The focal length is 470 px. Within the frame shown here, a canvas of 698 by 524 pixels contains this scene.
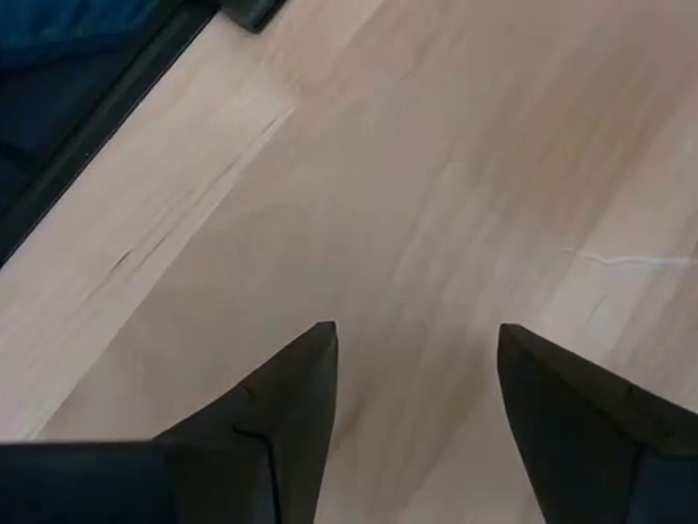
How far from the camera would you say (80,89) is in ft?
0.49

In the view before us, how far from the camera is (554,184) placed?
12.5cm

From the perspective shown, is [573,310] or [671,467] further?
[573,310]

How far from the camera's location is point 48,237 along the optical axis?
0.14m

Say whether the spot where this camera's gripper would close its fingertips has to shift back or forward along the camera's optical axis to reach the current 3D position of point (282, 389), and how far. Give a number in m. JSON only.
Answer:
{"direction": "back", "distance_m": 0.036}

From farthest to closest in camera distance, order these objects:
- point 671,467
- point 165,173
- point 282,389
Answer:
point 165,173 → point 282,389 → point 671,467

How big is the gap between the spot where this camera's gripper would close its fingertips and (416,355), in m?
0.01

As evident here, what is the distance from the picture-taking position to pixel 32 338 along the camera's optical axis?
0.14 meters

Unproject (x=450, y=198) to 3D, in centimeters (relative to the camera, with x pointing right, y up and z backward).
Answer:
(2.8, 1.7, -12.8)

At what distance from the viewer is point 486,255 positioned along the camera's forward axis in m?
0.12

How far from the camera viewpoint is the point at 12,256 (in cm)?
14.1

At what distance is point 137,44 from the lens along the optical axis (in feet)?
0.49

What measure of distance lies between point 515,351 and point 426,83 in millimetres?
83

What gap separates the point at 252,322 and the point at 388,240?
1.69 inches

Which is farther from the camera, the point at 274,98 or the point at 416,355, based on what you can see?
the point at 274,98

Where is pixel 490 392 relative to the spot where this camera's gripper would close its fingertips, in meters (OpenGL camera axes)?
(0.019, -0.013, -0.007)

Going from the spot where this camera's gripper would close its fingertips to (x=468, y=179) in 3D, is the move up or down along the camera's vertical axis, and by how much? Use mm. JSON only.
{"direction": "up", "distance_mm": 42}

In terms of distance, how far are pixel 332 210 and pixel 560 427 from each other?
0.08 m

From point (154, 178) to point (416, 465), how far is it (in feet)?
0.35

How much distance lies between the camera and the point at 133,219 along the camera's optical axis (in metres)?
0.14

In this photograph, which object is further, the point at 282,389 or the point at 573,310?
the point at 573,310

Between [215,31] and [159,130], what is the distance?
3.6 cm

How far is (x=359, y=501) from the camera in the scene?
11.5 cm

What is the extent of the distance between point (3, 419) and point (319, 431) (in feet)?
0.32

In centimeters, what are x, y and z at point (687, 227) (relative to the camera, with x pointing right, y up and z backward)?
(8.9, 0.9, -11.8)

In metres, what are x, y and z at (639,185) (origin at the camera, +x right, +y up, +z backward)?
(0.078, 0.021, -0.122)

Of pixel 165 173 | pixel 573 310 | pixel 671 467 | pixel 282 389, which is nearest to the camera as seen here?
pixel 671 467
